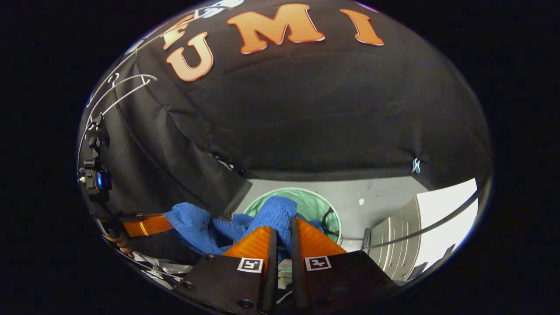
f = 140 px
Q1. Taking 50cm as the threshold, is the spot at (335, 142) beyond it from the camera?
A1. yes

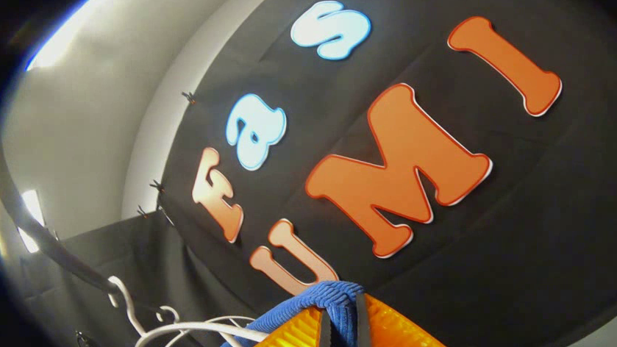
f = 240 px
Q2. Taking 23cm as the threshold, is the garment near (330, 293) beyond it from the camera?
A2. no

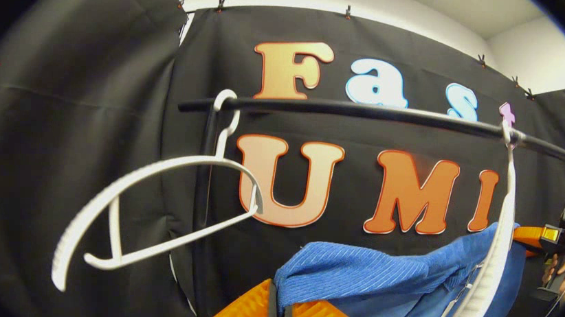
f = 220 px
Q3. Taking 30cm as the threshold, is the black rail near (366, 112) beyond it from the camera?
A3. no

